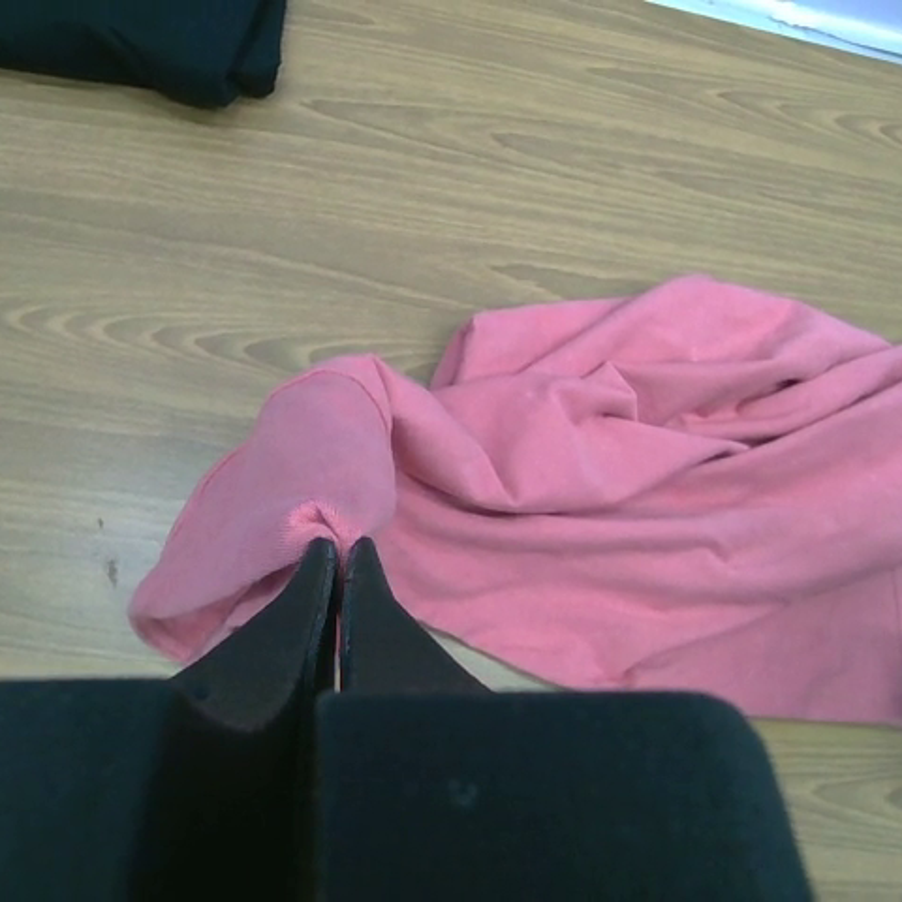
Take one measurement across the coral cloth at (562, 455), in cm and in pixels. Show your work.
True size ≈ 21.4 cm
Edges: (540, 674), (578, 302)
Size in pixels = √((578 - 540)² + (674 - 302)²) = 374 px
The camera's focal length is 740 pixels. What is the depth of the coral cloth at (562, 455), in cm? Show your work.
Distance = focal length × true size / size in pixels = 740 × 21.4 / 374 = 42.3 cm
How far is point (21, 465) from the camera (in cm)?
38.0
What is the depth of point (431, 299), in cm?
43.8
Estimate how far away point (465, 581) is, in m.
0.397
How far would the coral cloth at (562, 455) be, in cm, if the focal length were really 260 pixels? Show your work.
Distance = focal length × true size / size in pixels = 260 × 21.4 / 374 = 14.9 cm
